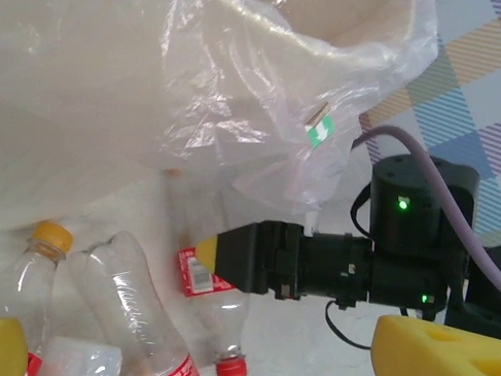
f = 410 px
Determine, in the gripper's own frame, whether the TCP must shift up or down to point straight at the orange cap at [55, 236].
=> down
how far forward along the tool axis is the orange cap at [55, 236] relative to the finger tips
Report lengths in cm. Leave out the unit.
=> 19.0
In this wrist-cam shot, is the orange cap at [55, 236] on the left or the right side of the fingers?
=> left
